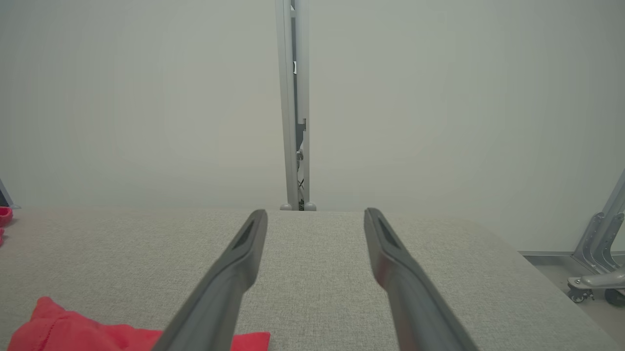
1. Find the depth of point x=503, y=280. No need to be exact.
30 centimetres from the camera.
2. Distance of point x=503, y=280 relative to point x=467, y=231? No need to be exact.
About 12 centimetres apart.
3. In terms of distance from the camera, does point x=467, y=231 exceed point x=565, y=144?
No.
